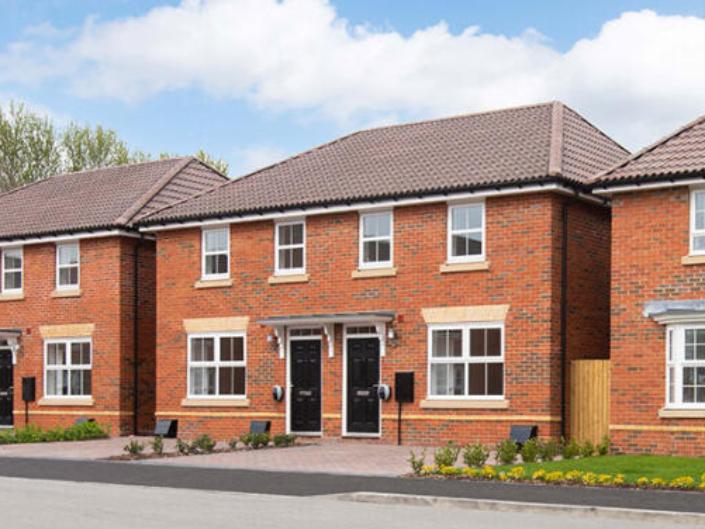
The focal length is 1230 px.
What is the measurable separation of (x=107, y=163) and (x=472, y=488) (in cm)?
4773

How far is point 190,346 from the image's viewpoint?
3137cm

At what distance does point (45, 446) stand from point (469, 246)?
34.8 feet

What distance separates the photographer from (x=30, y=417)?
35.0 meters

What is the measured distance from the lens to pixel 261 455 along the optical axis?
2440cm

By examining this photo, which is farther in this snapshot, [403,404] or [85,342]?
[85,342]

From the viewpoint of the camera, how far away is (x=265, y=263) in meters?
29.9

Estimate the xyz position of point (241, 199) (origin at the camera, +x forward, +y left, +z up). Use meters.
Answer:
(30.87, 2.73, 1.61)

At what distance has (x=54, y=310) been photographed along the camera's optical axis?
3468cm

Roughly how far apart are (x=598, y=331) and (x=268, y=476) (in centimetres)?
1008

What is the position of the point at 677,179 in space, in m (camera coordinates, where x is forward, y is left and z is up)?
(22.50, -6.04, 1.59)

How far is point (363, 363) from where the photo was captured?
1100 inches

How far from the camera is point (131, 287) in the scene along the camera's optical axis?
3369 centimetres

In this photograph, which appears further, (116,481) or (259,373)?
(259,373)

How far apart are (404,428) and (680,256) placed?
753 centimetres

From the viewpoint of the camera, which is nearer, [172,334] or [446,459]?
[446,459]

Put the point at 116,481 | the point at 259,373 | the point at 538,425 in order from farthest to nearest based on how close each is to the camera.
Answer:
the point at 259,373
the point at 538,425
the point at 116,481

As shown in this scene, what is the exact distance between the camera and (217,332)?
30.6m

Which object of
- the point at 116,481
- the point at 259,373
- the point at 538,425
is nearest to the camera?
the point at 116,481

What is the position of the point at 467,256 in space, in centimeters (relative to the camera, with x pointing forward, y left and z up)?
(2635, -249, 17)

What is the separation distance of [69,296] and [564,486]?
66.1 ft

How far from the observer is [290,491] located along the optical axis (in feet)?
55.9

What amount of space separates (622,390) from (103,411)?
608 inches
